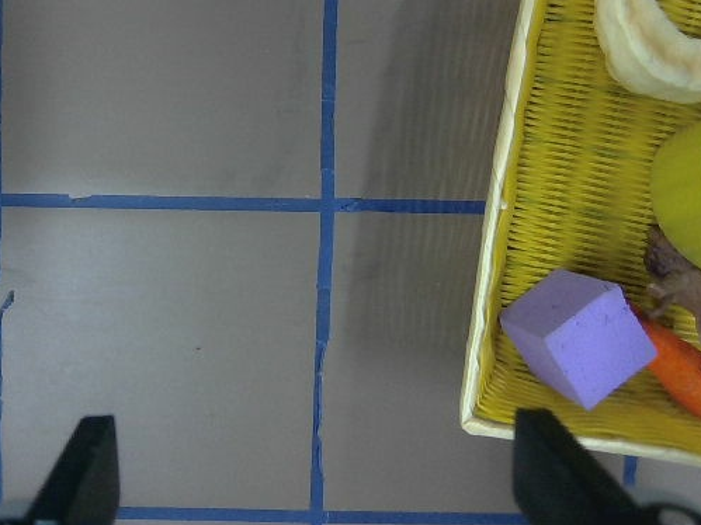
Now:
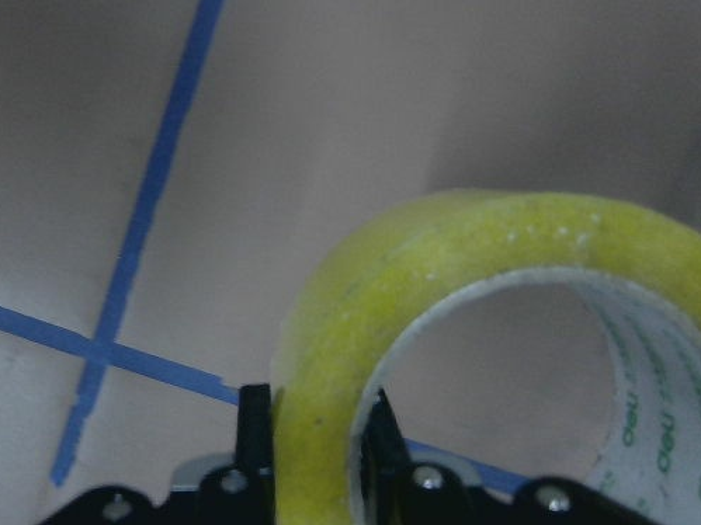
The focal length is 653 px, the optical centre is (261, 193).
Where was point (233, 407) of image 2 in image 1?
[81, 209]
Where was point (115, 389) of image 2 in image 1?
[10, 219]
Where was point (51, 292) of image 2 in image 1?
out of view
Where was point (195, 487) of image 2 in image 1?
on the gripper
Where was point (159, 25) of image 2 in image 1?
out of view
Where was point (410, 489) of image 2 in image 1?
on the gripper
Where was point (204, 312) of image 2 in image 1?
[45, 160]
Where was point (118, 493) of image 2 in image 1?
on the gripper
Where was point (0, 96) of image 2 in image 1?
out of view
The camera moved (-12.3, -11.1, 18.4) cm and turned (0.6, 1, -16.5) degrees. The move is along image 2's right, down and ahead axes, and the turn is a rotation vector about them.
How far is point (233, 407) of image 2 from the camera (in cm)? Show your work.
Match in image 1: (81, 209)
Lens distortion: small
Corrected for the turn = (81, 209) rotated by (-0.6, -1, 16.5) degrees = (71, 162)
Parallax in y = 162 - 407 = -245 px
Pixels from centre = 162 - 193 = -31 px
Depth = (focal length × move down - pixels from centre × move ahead) / parallax = (653 × (-11.1) - (-31) × 18.4) / (-245) = (-7248.3 - (-570.4)) / (-245) = -6677.9 / (-245) = 27.3 cm
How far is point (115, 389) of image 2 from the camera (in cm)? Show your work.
Match in image 1: (10, 219)
Lens distortion: small
Corrected for the turn = (10, 219) rotated by (-0.6, -1, 16.5) degrees = (-1, 151)
Parallax in y = 151 - 389 = -238 px
Pixels from centre = 151 - 193 = -42 px
Depth = (focal length × move down - pixels from centre × move ahead) / parallax = (653 × (-11.1) - (-42) × 18.4) / (-238) = (-7248.3 - (-772.8)) / (-238) = -6475.5 / (-238) = 27.2 cm
